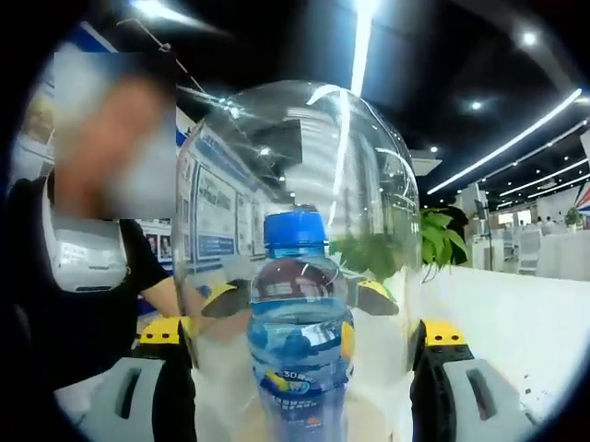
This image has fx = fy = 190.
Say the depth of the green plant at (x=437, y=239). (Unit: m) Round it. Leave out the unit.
0.4
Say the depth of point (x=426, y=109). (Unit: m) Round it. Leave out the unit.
2.0
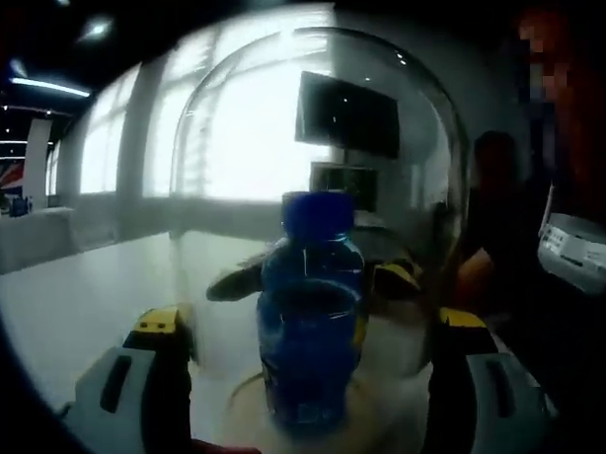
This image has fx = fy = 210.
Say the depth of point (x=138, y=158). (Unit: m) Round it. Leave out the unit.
1.6
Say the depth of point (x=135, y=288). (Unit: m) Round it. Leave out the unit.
0.4
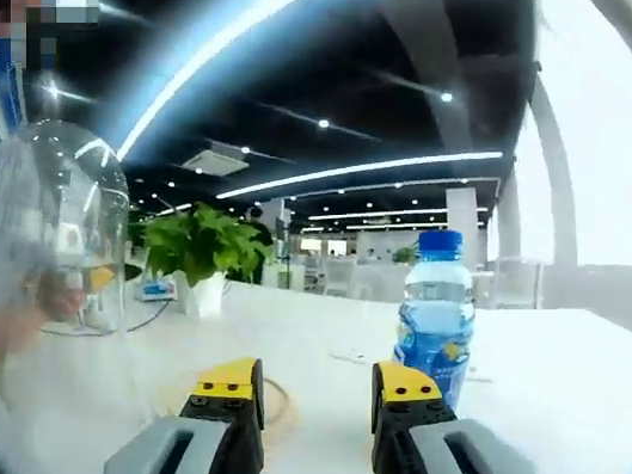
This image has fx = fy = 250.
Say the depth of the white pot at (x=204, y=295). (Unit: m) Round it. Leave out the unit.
0.6
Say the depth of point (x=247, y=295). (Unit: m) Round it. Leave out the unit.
1.1
